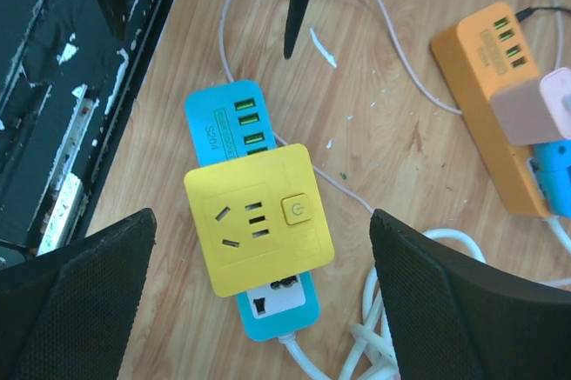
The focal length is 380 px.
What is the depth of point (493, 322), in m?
0.064
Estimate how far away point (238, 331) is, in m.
0.256
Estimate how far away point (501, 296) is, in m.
0.064
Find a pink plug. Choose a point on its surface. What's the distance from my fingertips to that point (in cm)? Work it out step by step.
Where the fingertips would meet: pixel (260, 218), depth: about 14.9 cm
Pink plug: pixel (536, 118), depth: about 23.4 cm
Forward = object depth - fingertip depth = 23.4 - 14.9 = 8.5 cm
Right of the fingertips: about 17.0 cm
Down from the fingertips: about -5.1 cm
Total distance = sqrt(forward^2 + right^2 + down^2) = sqrt(8.5^2 + 17.0^2 + (-5.1)^2) = 19.7 cm
